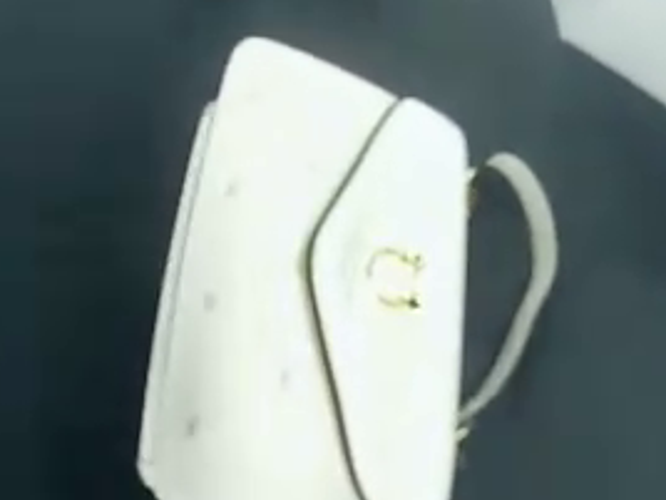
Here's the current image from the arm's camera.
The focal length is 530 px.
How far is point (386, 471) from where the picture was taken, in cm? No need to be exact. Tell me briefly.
Point (386, 471) is at a depth of 19cm.
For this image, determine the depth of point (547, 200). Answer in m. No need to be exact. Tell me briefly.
Seen from the camera, point (547, 200) lies at a depth of 0.36m.
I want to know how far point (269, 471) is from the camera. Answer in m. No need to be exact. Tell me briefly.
Seen from the camera, point (269, 471) lies at a depth of 0.18m.
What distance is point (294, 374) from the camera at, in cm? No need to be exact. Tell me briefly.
The depth of point (294, 374) is 19cm.
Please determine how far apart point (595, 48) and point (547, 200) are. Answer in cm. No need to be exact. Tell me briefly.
Measured point to point, point (595, 48) and point (547, 200) are 21cm apart.
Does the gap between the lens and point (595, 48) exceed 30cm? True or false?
true
